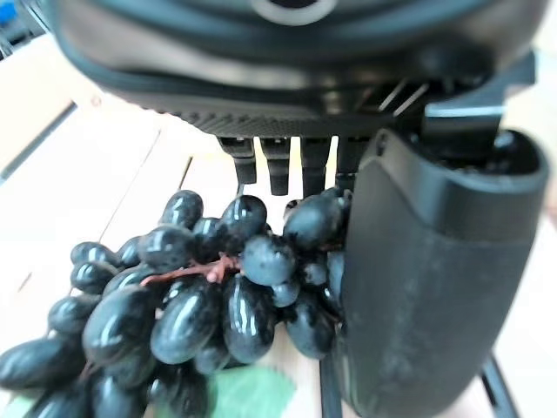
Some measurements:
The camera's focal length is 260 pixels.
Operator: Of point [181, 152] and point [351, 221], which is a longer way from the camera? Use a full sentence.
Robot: Ranking point [181, 152] and point [351, 221] by depth, the farther comes out as point [181, 152].
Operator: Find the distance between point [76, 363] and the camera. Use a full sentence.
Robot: The depth of point [76, 363] is 3.6 in.
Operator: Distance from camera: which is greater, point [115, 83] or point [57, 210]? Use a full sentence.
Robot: Between point [115, 83] and point [57, 210], the greater distance from the camera belongs to point [57, 210].
